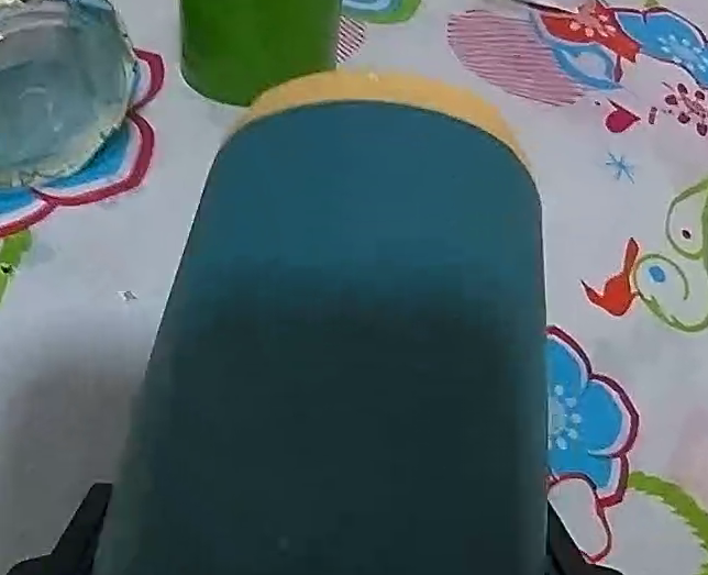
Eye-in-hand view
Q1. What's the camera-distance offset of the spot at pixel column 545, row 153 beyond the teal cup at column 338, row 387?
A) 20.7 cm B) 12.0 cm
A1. B)

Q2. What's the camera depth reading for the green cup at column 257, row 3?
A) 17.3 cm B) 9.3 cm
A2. A)

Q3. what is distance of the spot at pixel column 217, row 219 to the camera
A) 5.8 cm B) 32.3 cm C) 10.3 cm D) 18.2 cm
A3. C)

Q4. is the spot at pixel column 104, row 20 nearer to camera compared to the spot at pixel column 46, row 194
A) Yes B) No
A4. A)

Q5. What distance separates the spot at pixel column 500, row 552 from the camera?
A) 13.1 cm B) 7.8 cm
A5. B)

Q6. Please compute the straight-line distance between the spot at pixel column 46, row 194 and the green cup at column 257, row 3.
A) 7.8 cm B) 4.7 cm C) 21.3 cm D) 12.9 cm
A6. A)

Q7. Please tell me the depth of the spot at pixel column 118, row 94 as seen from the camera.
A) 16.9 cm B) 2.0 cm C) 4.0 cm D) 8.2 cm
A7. A)

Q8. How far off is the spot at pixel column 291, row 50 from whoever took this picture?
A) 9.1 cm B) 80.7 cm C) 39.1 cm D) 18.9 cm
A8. D)

